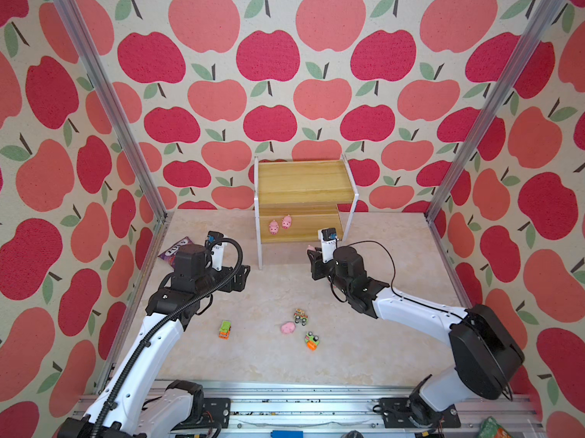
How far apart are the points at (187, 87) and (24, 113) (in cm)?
42.7
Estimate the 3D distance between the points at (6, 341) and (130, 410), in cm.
37.1
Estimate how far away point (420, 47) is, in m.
0.807
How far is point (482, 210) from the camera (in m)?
0.964
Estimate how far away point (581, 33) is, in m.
0.655
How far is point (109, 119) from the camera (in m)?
0.904
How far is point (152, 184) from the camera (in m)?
1.143
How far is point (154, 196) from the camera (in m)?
1.180
